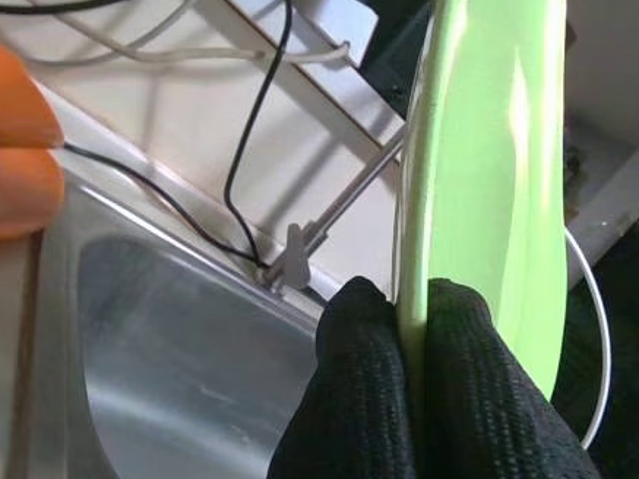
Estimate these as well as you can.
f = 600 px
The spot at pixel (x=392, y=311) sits 8 cm from the camera.
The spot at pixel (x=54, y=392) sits 27 cm from the camera.
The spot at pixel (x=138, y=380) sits 58 cm from the camera.
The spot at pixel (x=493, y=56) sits 16 cm from the camera.
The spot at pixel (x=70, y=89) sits 55 cm from the camera.
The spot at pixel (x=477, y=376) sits 7 cm from the camera.
